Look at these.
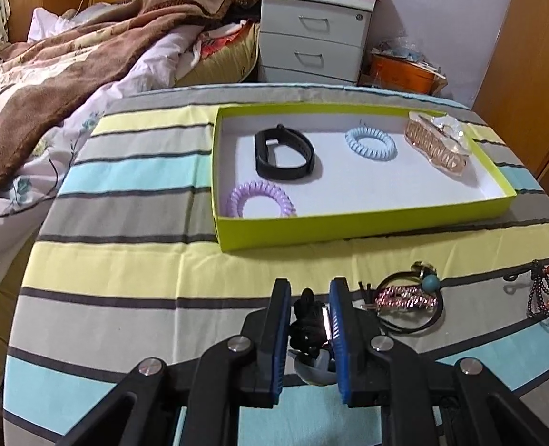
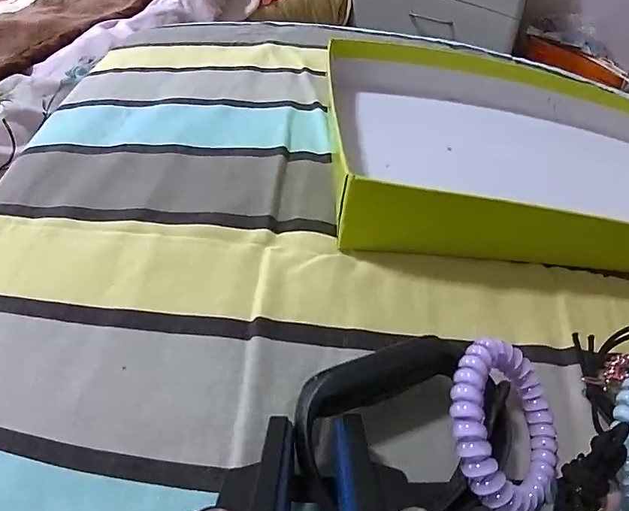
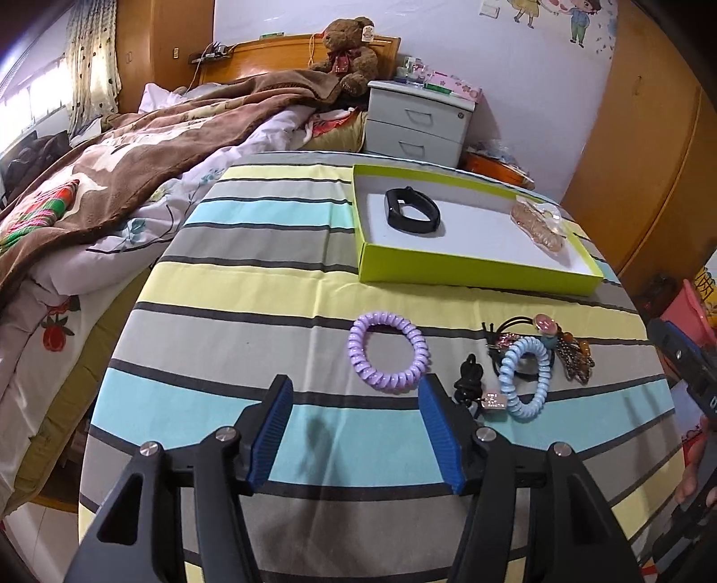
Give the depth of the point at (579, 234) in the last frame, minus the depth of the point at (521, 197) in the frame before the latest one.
124 mm

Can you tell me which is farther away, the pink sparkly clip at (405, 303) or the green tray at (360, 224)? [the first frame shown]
the green tray

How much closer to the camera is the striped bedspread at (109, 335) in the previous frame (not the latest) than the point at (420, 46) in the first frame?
949 mm

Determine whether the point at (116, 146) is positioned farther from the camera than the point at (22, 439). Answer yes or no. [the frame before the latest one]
yes

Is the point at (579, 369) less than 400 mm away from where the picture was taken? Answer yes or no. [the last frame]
yes

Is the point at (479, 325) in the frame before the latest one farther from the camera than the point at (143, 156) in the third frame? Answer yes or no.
no

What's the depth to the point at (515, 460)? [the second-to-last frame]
approximately 126 mm

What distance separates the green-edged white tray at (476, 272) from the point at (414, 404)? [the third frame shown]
approximately 114 mm

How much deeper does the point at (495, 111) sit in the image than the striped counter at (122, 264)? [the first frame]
approximately 703 mm

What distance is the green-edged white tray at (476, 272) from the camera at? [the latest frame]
approximately 199 mm

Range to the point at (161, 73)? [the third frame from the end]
approximately 582 mm

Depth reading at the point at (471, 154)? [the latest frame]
approximately 1054 mm

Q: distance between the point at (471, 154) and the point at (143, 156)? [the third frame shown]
approximately 1269 mm

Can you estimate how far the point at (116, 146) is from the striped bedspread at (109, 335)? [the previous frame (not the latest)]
approximately 120 mm

